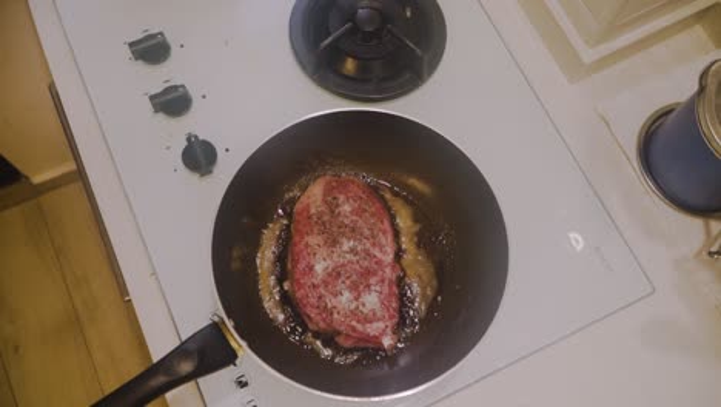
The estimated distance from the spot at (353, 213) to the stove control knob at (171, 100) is 8.5 inches.
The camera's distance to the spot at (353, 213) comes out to 38.8 inches.
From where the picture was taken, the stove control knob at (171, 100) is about 39.6 inches away.
